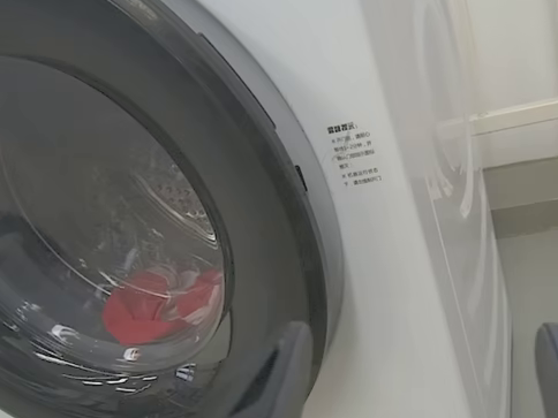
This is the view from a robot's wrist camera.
What is the depth separation between the point at (x=104, y=215) and the point at (x=556, y=27), the farther of the two, in mm? Number only. 381
Which of the two, the point at (x=480, y=127) or the point at (x=255, y=52), is further from the camera? point at (x=480, y=127)
Q: distance between the point at (x=104, y=215) and the point at (x=103, y=182), in mm? Number only. 45
how far away is the point at (x=536, y=126) from the camera in this shot
(Unit: mm) Number only. 1081
How far into the scene is the point at (x=111, y=335), counting from the camera, in mm? Number only. 590
